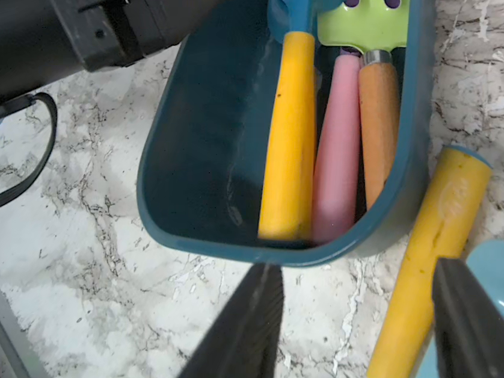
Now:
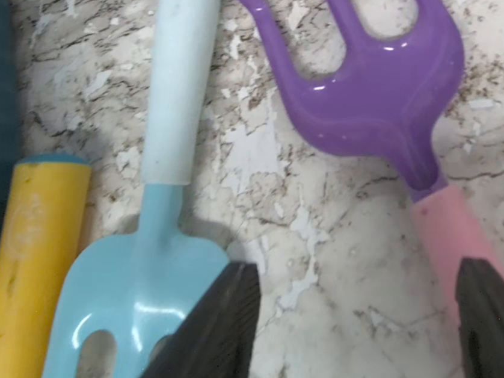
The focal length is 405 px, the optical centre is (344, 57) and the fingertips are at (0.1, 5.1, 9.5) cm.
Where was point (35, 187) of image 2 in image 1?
[465, 174]
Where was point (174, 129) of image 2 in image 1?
out of view
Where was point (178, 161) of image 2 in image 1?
out of view
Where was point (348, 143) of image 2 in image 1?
out of view
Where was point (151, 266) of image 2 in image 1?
out of view
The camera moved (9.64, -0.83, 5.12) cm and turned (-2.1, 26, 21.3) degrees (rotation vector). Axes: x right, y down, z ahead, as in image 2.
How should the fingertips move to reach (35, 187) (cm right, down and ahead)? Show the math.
Same point in image 1: (465, 174)
Lens distortion: small
Without the rotation = (465, 174) rotated by (2.1, -26, -21.3) degrees = (311, 137)
Shift in x = 311 - 35 = 276 px
Pixels from centre = 311 - 344 = -33 px
Depth = (focal length * move right - pixels from centre * move ahead) / shift = (405 * 9.64 - (-33) * 5.12) / 276 = (3904.2 - (-168.96)) / 276 = 4073.16 / 276 = 14.8 cm
Right of the camera ≈ -11.4 cm
Down from the camera ≈ 4.4 cm
Offset = (right, down, depth) - fingertips = (-11.4, 4.4, 14.8) - (0.1, 5.1, 9.5) = (-11.5, -0.7, 5.3) cm
Is that point where the fingertips would close? no
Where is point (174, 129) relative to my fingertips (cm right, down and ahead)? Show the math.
Same point in image 1: out of view, so can't triangulate
Depth by eye ≈ 15.4 cm
Right of the camera ≈ -6.5 cm
Down from the camera ≈ 2.5 cm
Offset = (right, down, depth) - fingertips = (-6.5, 2.5, 15.4) - (0.1, 5.1, 9.5) = (-6.6, -2.6, 5.9) cm
Is that point where the fingertips would close? no
